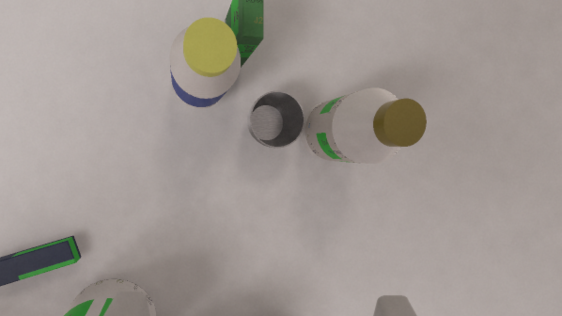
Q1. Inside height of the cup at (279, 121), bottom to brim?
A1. roughly 4 cm

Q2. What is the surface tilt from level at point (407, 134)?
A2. roughly 0 degrees

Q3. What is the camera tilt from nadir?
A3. roughly 16 degrees

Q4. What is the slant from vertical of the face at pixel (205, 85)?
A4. roughly 23 degrees

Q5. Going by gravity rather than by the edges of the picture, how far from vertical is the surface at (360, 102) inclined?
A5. roughly 30 degrees

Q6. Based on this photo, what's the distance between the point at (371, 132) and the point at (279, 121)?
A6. roughly 11 cm

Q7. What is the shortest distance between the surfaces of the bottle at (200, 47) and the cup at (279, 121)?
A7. roughly 2 cm

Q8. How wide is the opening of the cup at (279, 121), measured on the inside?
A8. roughly 4 cm

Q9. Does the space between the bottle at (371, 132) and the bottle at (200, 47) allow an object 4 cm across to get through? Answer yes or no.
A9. yes

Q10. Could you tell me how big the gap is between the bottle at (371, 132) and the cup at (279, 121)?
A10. roughly 1 cm

